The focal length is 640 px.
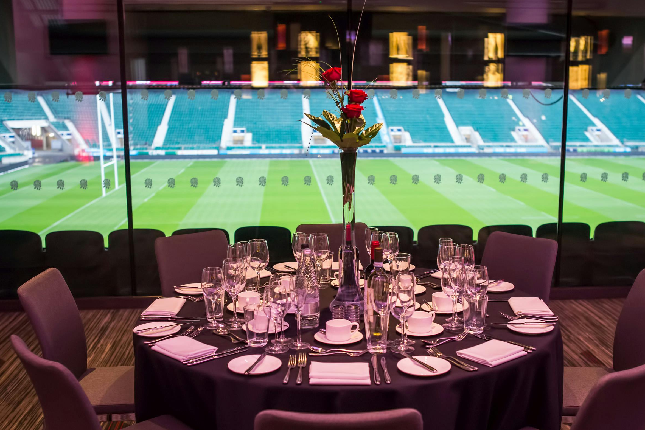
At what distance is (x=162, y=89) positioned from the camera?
5.61 meters

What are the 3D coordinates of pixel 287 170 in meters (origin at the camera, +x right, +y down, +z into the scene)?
(-0.32, -0.42, 6.01)

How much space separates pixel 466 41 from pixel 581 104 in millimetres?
1213

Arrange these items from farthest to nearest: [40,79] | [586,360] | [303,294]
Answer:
[40,79]
[586,360]
[303,294]

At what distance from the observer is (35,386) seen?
2.02 m

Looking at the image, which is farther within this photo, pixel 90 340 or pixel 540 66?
pixel 540 66

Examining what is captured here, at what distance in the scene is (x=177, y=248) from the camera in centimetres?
373

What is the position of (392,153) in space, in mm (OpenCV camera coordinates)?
(666, -587, 6079)

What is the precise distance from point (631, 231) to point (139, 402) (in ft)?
16.6

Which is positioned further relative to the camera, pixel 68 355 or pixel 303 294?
pixel 68 355

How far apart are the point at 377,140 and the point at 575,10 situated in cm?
206

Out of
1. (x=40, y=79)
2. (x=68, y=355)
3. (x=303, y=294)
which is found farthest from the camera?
(x=40, y=79)

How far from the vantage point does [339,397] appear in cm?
201

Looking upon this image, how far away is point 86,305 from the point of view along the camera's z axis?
5.63 meters

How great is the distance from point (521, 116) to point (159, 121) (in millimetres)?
3286

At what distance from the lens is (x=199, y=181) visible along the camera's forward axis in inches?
232

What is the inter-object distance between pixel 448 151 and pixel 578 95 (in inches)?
49.4

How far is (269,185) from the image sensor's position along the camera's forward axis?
5.98m

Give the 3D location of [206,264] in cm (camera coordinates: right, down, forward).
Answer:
(-69, 30, 384)

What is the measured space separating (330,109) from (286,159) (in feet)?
2.15

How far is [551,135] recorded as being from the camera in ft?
19.1

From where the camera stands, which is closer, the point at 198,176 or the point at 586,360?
the point at 586,360

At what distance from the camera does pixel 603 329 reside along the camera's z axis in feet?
16.1
